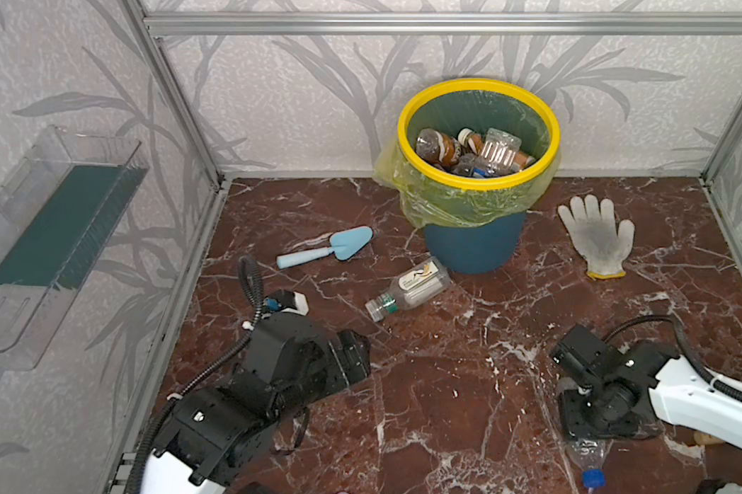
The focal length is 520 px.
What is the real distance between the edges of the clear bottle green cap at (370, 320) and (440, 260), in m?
0.171
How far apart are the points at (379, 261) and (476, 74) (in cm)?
43.8
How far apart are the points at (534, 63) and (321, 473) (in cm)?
85.0
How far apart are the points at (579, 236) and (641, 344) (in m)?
0.504
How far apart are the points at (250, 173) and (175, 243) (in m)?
0.247
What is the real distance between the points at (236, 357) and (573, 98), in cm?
87.8
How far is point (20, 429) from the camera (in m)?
0.714
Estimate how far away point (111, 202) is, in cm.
70.2
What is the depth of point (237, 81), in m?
1.082
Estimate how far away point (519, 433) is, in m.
0.864
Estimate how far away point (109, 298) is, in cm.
90.6
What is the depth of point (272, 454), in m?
0.838
